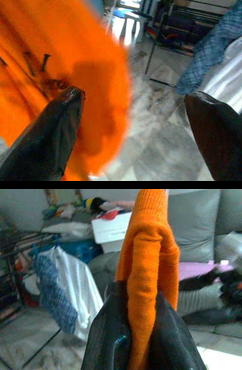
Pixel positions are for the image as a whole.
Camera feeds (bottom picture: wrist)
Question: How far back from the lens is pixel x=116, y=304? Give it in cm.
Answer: The camera is 6.5 centimeters from pixel x=116, y=304.

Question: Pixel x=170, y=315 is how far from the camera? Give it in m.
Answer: Estimated at 0.062 meters.

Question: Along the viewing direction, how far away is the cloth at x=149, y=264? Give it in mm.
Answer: 60 millimeters, roughly.

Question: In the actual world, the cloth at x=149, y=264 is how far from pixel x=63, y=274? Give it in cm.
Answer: ~89.3 centimeters

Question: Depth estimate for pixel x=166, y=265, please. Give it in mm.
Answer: About 82 millimeters.

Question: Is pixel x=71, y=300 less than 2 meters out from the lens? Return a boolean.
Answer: True

